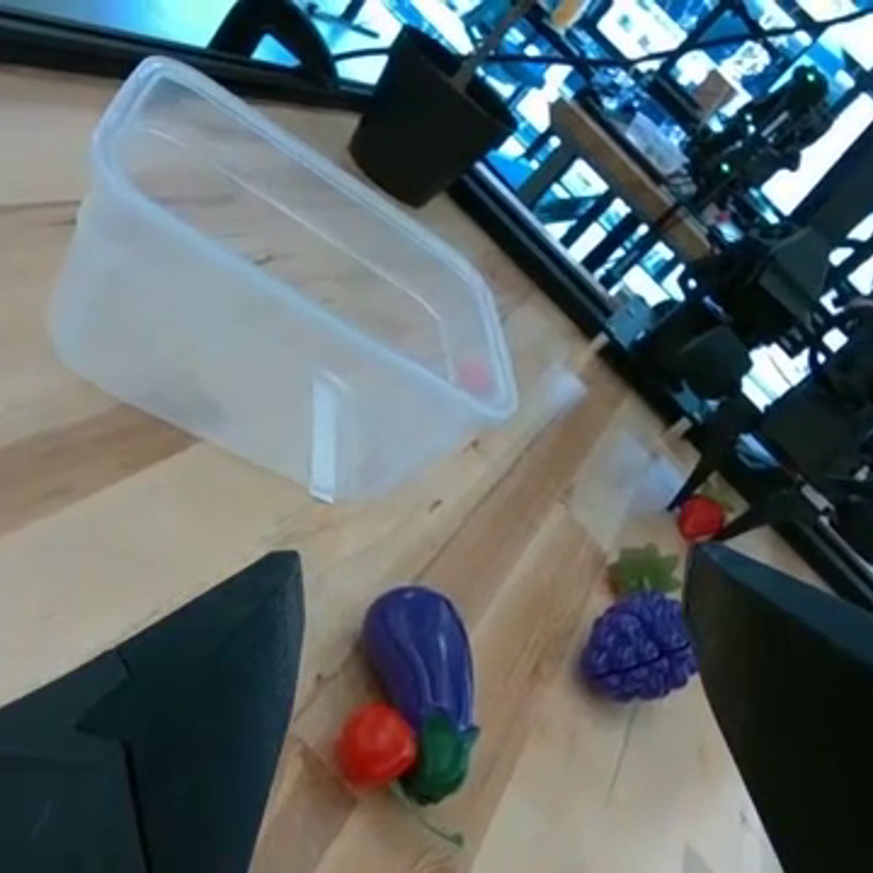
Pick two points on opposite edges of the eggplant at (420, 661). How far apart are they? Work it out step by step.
Real size: about 7.2 cm
Opposite edges: (402, 587), (454, 791)
Size in the image = sqrt((454 - 402)^2 + (791 - 587)^2) = 211 px
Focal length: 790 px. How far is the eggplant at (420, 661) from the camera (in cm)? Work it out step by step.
Depth = focal length * real size / size in the image = 790 * 7.2 / 211 = 27.0 cm
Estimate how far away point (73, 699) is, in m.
0.064
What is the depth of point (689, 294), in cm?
72.4
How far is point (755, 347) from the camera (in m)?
0.677
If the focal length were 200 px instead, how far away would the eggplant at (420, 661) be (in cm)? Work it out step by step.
Depth = focal length * real size / size in the image = 200 * 7.2 / 211 = 6.8 cm
